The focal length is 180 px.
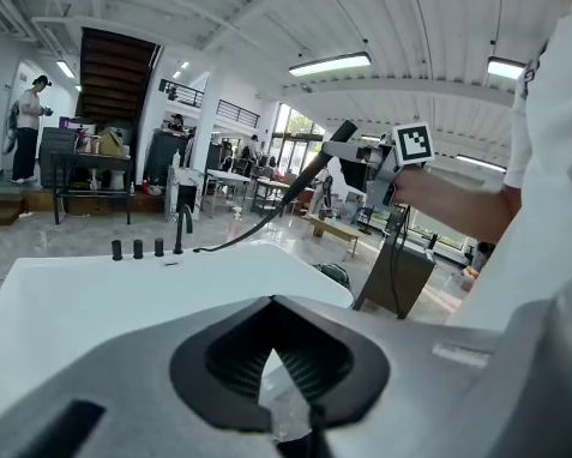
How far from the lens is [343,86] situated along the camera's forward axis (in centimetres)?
255.0

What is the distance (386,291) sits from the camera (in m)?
1.562

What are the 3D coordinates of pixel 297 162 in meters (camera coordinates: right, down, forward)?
(0.451, -2.338, 6.129)

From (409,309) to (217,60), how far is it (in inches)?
168.60

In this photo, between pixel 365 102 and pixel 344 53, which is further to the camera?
pixel 365 102

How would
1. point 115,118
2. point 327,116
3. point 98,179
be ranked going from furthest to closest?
point 327,116 → point 115,118 → point 98,179

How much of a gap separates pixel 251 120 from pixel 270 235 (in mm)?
5850

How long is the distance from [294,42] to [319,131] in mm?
3920

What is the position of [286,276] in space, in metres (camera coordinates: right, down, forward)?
(0.002, 0.276, 1.046)

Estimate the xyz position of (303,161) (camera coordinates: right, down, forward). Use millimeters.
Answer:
(653, -2335, 6013)

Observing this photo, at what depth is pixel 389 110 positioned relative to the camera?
311.8 cm

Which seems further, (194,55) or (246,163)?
(246,163)

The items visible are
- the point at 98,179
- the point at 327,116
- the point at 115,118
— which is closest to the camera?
the point at 98,179

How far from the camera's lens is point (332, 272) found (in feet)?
6.575

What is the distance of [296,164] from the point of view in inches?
243.03

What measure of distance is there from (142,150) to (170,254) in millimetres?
2571

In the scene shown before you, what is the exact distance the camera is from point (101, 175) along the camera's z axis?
186.3 cm

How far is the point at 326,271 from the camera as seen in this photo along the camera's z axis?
202.6 centimetres

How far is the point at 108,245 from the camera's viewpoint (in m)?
1.402

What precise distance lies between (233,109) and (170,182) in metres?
5.835

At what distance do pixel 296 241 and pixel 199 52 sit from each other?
11.790ft

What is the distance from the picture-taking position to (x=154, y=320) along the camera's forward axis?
24.67 inches
